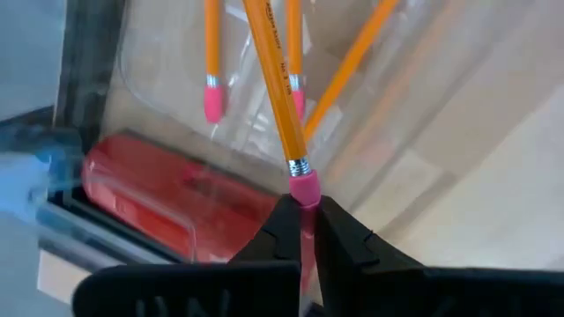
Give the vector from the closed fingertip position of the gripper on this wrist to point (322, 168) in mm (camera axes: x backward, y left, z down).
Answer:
(-92, -16, -14)

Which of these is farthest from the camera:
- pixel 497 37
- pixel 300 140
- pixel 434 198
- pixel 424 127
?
pixel 434 198

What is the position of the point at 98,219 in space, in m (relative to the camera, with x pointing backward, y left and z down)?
(-0.236, 0.156, 0.049)

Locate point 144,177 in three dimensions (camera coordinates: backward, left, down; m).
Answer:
(-0.183, 0.090, 0.010)

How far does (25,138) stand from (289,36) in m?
0.193

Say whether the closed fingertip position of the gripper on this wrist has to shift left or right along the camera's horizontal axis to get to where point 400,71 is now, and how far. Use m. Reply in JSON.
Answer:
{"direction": "right", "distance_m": 0.057}

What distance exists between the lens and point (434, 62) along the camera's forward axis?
159 mm

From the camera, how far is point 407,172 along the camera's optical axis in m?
0.191

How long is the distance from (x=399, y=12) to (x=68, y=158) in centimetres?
22.9

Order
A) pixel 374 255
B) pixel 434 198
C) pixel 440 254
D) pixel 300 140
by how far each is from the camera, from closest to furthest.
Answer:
pixel 374 255, pixel 300 140, pixel 434 198, pixel 440 254

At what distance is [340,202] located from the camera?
0.211 metres

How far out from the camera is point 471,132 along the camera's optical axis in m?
0.172

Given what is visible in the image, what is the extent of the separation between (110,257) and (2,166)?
107 mm

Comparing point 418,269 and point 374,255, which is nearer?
point 418,269

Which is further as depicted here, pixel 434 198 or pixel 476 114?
pixel 434 198

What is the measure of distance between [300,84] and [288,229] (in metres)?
0.117

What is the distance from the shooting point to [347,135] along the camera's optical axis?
0.187m

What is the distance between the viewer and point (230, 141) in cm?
20.1

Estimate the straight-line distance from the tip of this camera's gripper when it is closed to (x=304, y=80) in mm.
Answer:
94

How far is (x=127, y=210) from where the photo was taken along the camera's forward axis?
17.8 centimetres

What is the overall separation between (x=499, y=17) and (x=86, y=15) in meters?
0.229

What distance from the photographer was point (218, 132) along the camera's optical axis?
200mm

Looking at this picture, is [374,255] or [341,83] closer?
[374,255]

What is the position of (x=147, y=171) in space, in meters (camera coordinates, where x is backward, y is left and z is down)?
(-0.188, 0.090, 0.007)

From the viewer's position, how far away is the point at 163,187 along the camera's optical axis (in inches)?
7.16

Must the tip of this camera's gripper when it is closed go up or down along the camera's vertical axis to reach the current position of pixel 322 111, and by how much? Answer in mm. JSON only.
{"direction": "up", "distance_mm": 50}

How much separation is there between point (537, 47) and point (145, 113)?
0.783 feet
